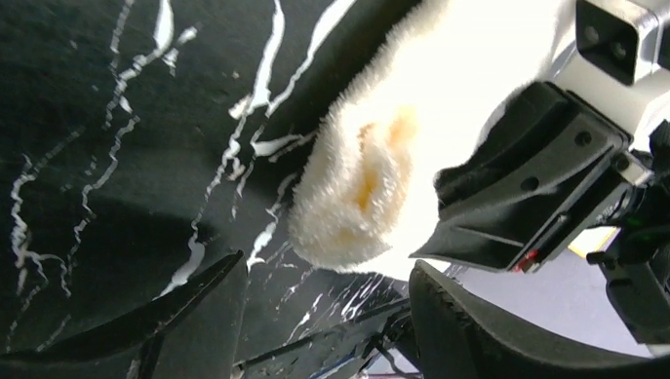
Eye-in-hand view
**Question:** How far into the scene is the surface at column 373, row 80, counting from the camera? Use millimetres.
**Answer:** 134 mm.

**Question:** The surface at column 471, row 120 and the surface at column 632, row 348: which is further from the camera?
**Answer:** The surface at column 632, row 348.

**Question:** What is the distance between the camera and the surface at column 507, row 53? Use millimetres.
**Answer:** 182 mm.

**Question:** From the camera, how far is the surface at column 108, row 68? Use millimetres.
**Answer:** 83 mm.

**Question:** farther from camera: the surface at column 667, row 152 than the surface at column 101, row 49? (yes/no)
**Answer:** Yes.

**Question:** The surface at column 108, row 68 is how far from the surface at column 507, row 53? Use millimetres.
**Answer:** 158 mm.

